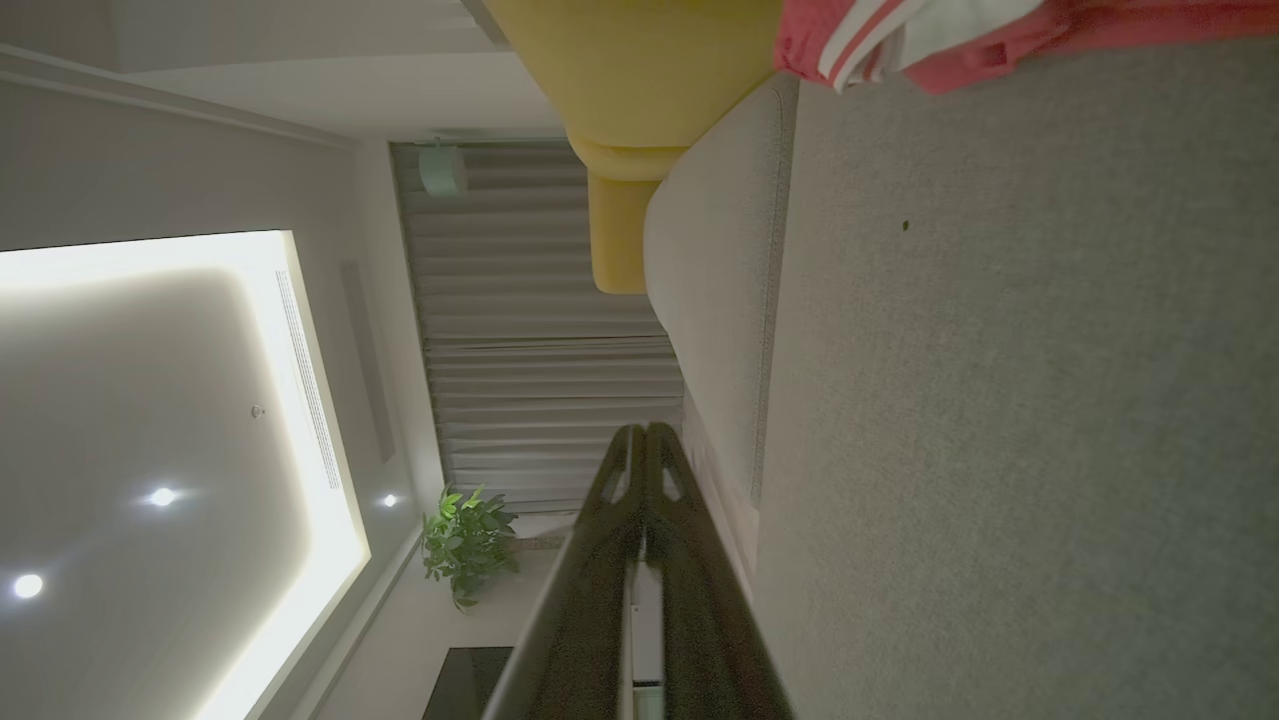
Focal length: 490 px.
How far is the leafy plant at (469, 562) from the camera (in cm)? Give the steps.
Physical size ~ 71.9 cm
Edges: (467, 500), (471, 605)
Size in pixels = sqrt((471 - 467)**2 + (605 - 500)**2) = 105 px
Distance from the camera = focal length * physical size / size in pixels = 490 * 71.9 / 105 = 335.5 cm
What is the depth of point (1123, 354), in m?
0.116
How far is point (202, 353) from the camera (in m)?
2.226
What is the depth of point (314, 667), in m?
2.796
